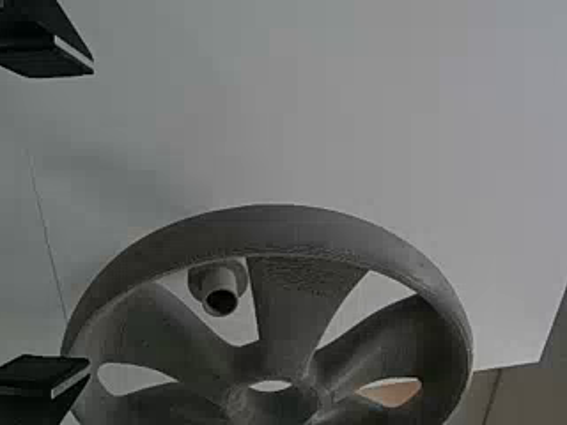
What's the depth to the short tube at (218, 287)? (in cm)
38.3
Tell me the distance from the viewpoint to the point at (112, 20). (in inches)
14.6
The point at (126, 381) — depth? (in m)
0.543
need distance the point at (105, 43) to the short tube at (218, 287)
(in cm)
27.0
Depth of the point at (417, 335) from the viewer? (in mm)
278
